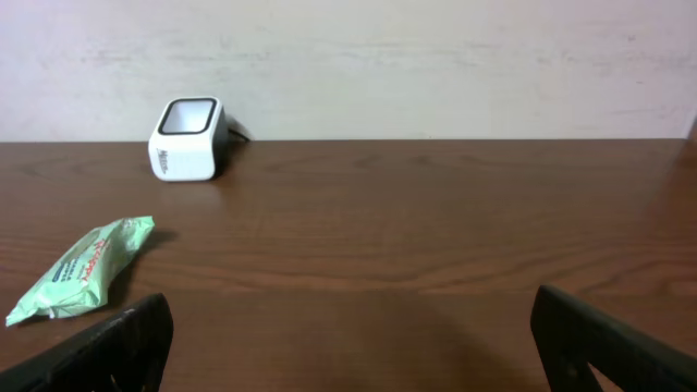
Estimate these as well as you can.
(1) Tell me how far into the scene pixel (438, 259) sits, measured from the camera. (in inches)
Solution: Roughly 13.5 in.
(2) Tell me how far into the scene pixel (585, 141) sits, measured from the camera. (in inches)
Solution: Roughly 22.5 in.
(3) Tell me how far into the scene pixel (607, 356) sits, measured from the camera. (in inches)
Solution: Roughly 2.8 in.
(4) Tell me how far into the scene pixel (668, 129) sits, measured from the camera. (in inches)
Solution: Roughly 22.6 in.
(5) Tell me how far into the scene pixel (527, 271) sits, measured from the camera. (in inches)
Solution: Roughly 12.8 in.
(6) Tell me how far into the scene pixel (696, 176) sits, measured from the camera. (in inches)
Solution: Roughly 18.3 in.
